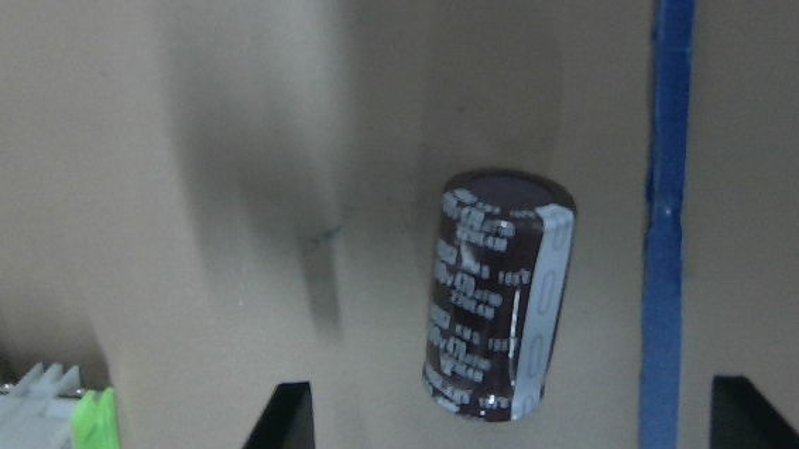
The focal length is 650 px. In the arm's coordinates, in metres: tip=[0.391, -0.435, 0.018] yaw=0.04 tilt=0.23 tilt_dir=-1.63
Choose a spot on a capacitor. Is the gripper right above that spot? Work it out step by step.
Capacitor: pixel (506, 220)
Spot straight below the gripper: (506, 394)
Offset right in the image ~ -0.001 m
Offset up in the image ~ 0.050 m
Image right, in the arm's axes = (cos(yaw), sin(yaw)) = (cos(0.04), sin(0.04)) = (0.999, 0.040)
Image up, in the arm's axes = (-sin(yaw), cos(yaw)) = (-0.040, 0.999)
Move = offset right * image right + offset up * image up = -0.001 * (0.999, 0.040) + 0.050 * (-0.040, 0.999) = (-0.003, 0.050) m
Goal = tip + move = (0.391, -0.435) + (-0.003, 0.050) = (0.388, -0.385) m
Distance to move = sqrt((-0.003)**2 + 0.050**2) = 0.050 m
Lined up (within 0.02 m)? 0.050 >= 0.02, so no
